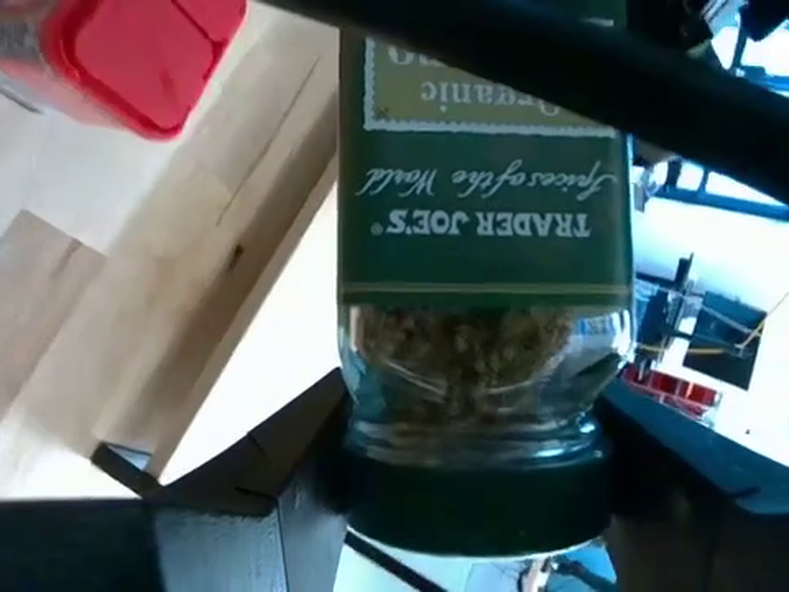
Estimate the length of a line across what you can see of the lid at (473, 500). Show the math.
True size ≈ 3.8 cm
Edge pixels: (348, 506), (609, 494)
Apparent size = √((609 - 348)² + (506 - 494)²) = 261 px
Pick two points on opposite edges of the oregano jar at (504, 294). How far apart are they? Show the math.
True size ≈ 4.0 cm
Edge pixels: (339, 294), (632, 294)
Apparent size = 632 - 339 = 293 px
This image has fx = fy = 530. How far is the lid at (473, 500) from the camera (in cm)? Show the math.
Distance from the camera = focal length · true size / apparent size = 530 · 3.8 / 261 = 7.7 cm
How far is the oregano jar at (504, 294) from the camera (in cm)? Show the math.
Distance from the camera = focal length · true size / apparent size = 530 · 4.0 / 293 = 7.2 cm
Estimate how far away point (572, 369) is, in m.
0.07
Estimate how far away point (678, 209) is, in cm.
298.0
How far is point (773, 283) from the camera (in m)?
2.81
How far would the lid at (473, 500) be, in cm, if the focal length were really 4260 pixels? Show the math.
Distance from the camera = focal length · true size / apparent size = 4260 · 3.8 / 261 = 62.0 cm
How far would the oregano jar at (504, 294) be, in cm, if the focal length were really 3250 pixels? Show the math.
Distance from the camera = focal length · true size / apparent size = 3250 · 4.0 / 293 = 44.4 cm
